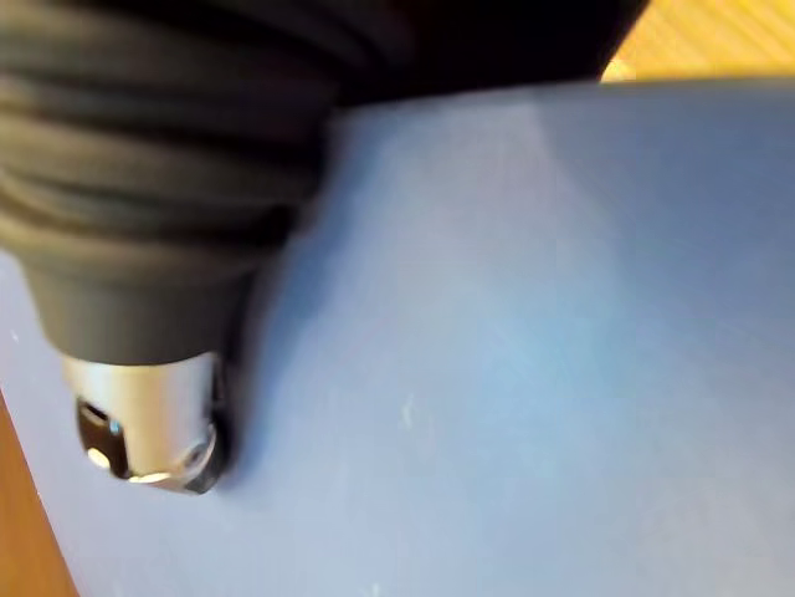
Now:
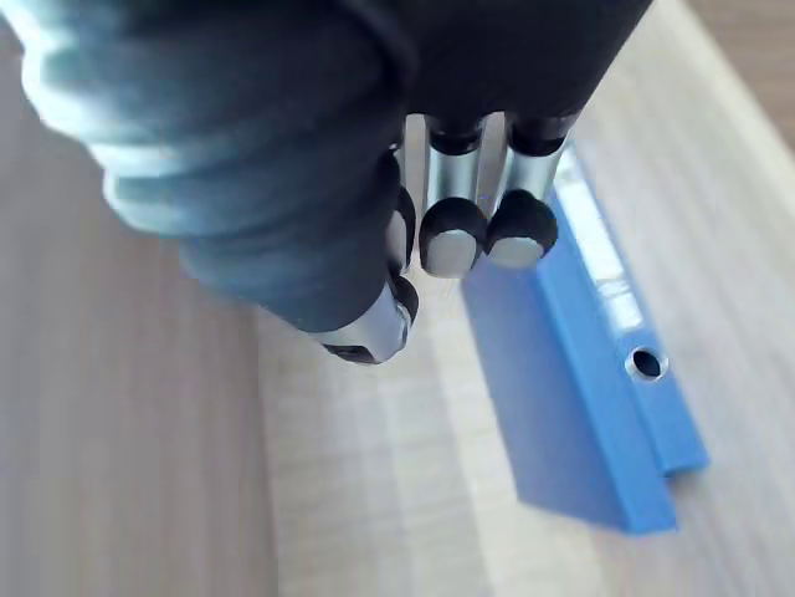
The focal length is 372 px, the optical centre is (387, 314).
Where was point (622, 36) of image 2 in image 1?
on the gripper
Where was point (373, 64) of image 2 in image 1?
on the gripper
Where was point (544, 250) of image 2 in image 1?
moved
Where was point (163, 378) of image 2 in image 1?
out of view
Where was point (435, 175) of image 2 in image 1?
moved
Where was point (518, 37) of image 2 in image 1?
on the gripper
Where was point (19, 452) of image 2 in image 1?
out of view
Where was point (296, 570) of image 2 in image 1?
out of view
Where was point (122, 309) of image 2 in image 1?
out of view
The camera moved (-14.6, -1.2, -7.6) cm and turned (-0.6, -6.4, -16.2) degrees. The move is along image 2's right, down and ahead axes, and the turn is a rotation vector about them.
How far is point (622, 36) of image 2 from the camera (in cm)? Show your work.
In image 1: it moves with the camera, so can't triangulate
Depth by eye ≈ 6.5 cm
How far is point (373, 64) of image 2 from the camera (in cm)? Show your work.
In image 1: it moves with the camera, so can't triangulate
Depth by eye ≈ 5.1 cm
